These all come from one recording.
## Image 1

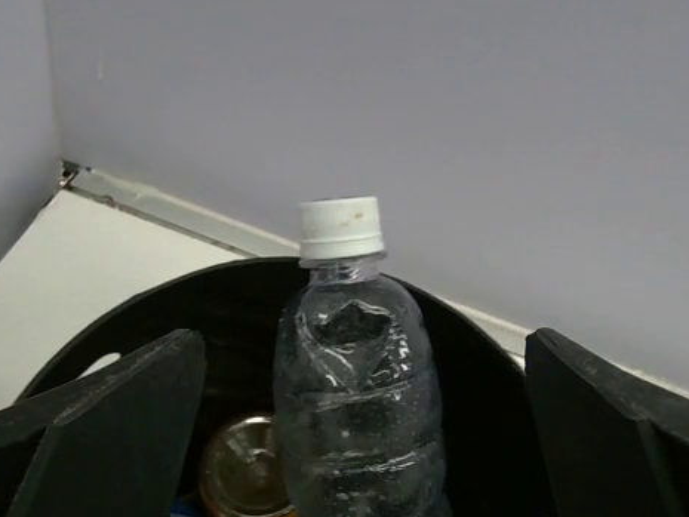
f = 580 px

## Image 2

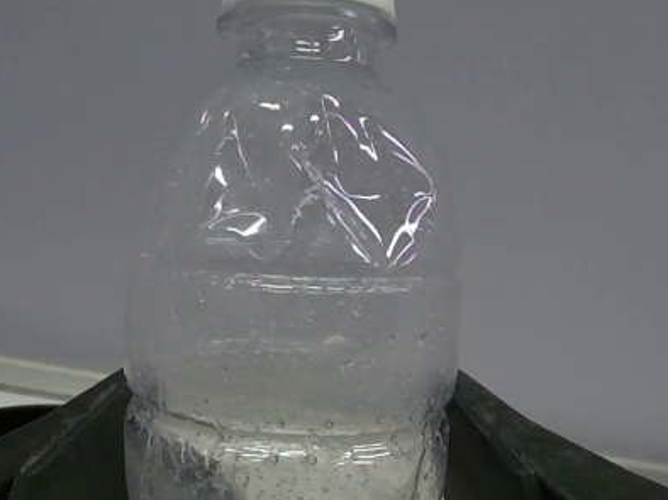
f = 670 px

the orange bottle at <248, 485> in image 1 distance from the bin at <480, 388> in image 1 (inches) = 5.0
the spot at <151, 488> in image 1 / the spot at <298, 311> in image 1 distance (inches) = 3.8
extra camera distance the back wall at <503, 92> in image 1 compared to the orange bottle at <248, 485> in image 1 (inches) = 5.1
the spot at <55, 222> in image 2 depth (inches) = 20.7
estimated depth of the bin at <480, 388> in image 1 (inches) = 9.3
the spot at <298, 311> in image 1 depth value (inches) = 8.3
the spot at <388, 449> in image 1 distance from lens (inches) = 7.8
